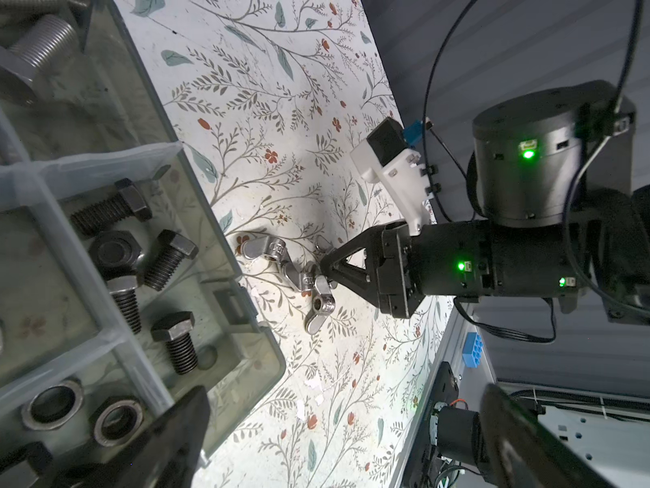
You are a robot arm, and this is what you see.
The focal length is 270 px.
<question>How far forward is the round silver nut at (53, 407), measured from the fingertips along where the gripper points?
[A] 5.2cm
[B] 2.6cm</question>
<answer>[B]</answer>
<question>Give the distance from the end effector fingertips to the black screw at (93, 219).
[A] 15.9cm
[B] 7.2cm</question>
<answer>[A]</answer>
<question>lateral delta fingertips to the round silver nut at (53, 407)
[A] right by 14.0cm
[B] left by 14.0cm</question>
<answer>[B]</answer>
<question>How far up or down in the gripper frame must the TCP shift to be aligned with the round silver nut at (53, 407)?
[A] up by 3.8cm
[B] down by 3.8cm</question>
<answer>[B]</answer>
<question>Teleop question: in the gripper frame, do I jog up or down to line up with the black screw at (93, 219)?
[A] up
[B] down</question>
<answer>[A]</answer>
